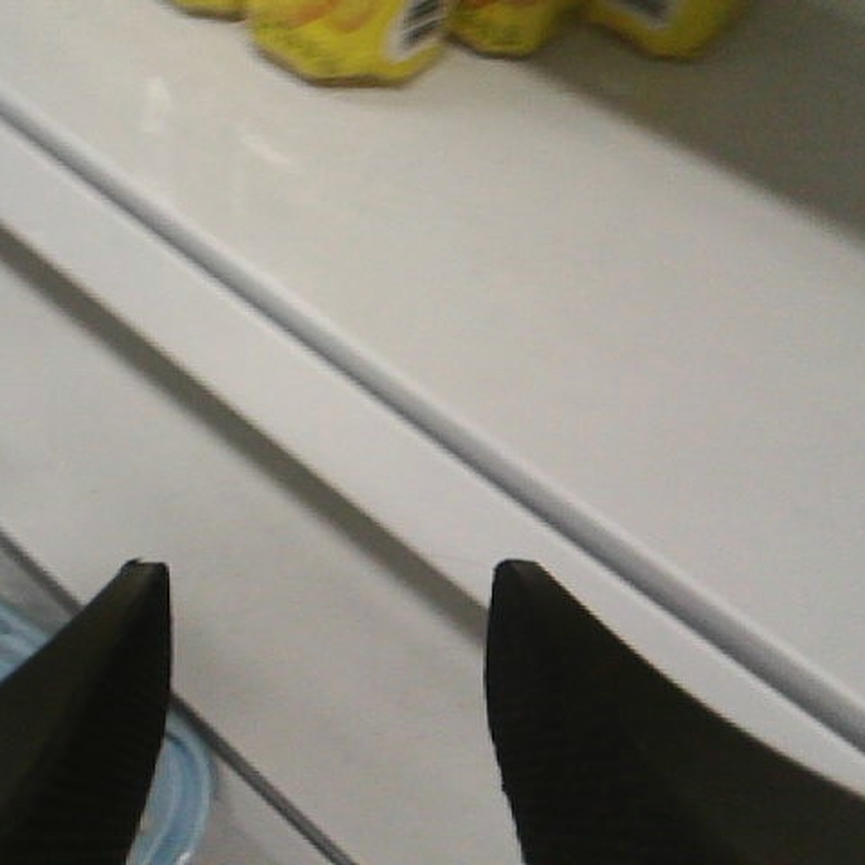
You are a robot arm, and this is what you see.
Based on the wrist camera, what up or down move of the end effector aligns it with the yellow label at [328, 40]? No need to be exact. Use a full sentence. In the end effector frame, the vertical misalignment between the approach axis and the yellow label at [328, 40] is 0.08 m up.
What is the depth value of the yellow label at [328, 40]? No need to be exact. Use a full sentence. The camera is separated from the yellow label at [328, 40] by 0.29 m.
